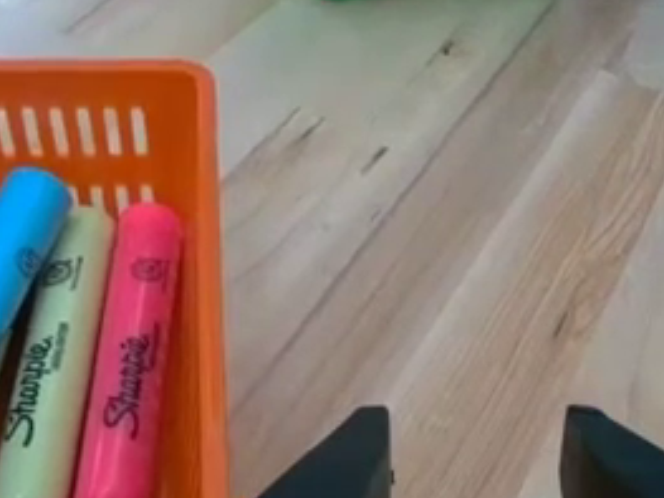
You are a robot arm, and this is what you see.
I'd like to know the distance between the surface at column 268, row 286 and the surface at column 503, row 87. A rough figure will do. Write numbers in words.
=> one hundred thirty-eight millimetres
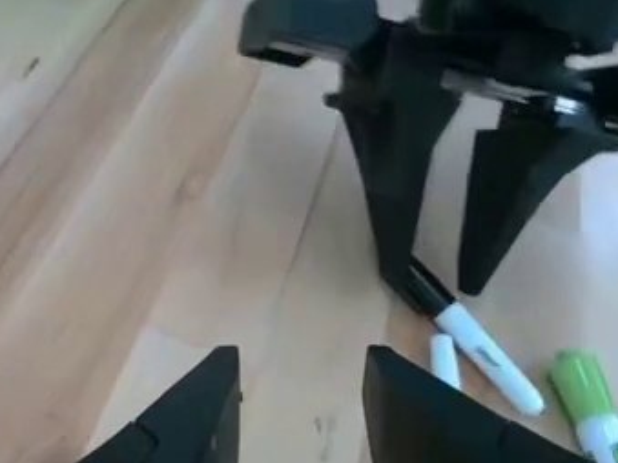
I'd like to know the distance between the surface at column 349, row 369 and the surface at column 363, row 170. A rough figure will do. Write numbers in words.
=> seventy-nine millimetres
